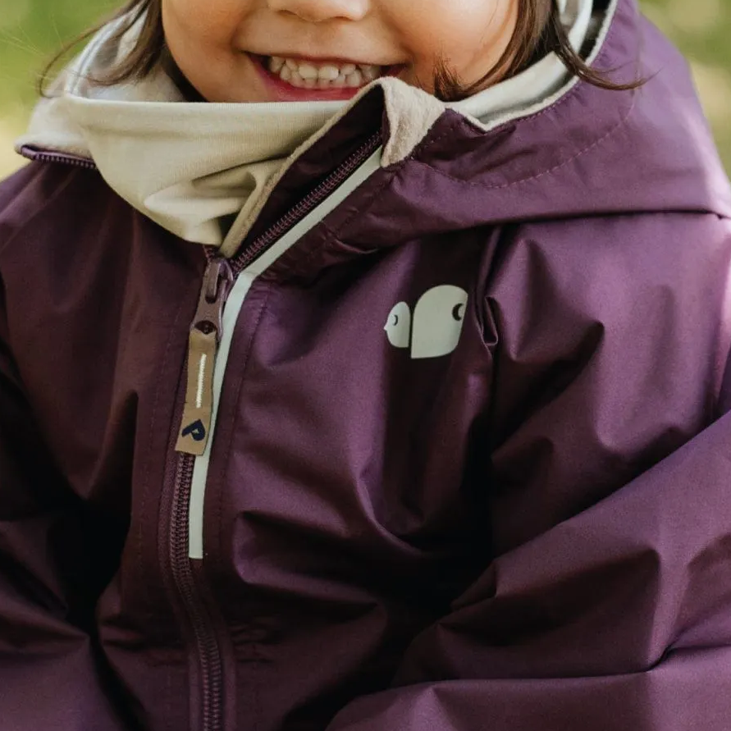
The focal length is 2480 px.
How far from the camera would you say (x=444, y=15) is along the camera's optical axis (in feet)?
5.99

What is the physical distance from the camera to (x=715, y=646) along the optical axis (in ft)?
5.75

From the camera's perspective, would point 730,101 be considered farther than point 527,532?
Yes

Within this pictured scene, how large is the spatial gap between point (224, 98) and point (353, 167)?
145mm

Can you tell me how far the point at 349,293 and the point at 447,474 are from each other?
0.15 metres

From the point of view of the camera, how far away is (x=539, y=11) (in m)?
1.92

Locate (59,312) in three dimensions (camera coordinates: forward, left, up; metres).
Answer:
(1.91, 0.24, 0.04)

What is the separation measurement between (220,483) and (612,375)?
11.5 inches

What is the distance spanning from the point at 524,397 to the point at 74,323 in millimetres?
360

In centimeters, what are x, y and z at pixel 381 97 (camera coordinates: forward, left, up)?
(177, -1, 19)

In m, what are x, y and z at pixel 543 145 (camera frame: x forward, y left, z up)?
(1.81, -0.13, 0.16)

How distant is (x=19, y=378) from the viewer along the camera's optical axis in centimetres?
194

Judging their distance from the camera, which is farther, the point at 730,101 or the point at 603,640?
the point at 730,101

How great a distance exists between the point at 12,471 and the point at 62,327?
125 millimetres

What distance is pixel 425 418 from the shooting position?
183 centimetres

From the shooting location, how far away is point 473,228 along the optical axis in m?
1.81

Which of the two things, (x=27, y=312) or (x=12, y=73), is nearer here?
(x=27, y=312)

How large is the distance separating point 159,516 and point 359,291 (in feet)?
0.73

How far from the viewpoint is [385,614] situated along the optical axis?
6.07 ft

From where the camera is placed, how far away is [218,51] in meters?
1.87

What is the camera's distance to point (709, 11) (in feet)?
24.6
